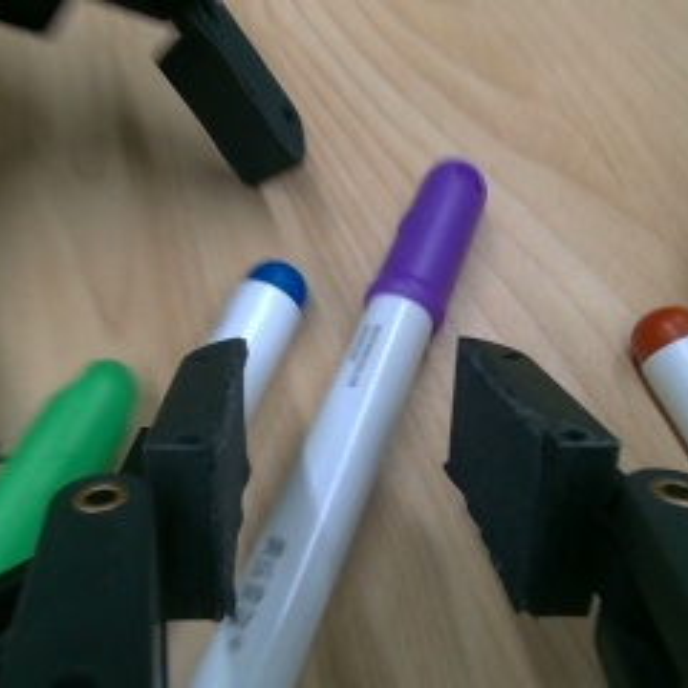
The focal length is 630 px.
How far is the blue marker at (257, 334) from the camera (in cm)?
12.2
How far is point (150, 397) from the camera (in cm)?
12.8
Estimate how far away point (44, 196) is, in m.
0.161
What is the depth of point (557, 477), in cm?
6.7
